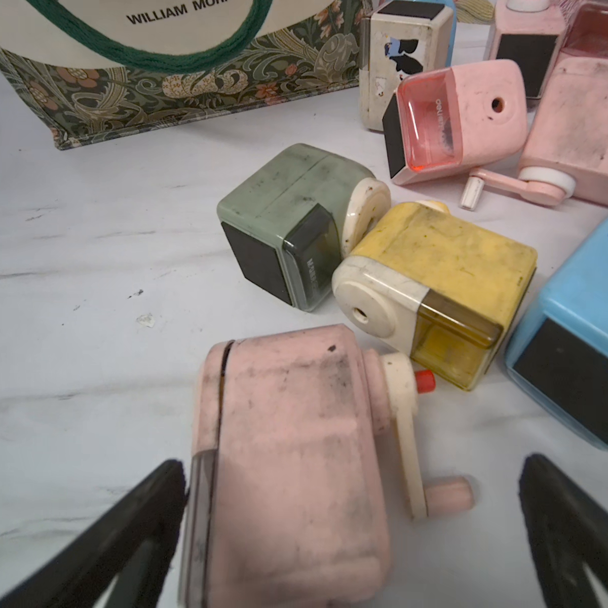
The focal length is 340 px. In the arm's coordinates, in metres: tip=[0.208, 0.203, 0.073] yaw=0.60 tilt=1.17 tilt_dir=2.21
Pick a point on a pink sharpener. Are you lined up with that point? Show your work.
Pink sharpener: pixel (288, 452)
Going straight down, the gripper lands at: (350, 489)
Gap right in the picture ≈ -0.020 m
Gap up in the picture ≈ 0.010 m
Picture right, in the arm's axes = (cos(yaw), sin(yaw)) = (cos(0.60), sin(0.60)) = (0.825, 0.565)
Picture up, in the arm's axes = (-sin(yaw), cos(yaw)) = (-0.565, 0.825)
Move = gap right × picture right + gap up × picture up = -0.020 × (0.825, 0.565) + 0.010 × (-0.565, 0.825) = (-0.022, -0.003) m
Goal = tip + move = (0.208, 0.203) + (-0.022, -0.003) = (0.186, 0.200) m
Length of the move = √((-0.022)² + (-0.003)²) = 0.022 m
Lined up (within 0.02 m)? 0.022 ≥ 0.02, so no
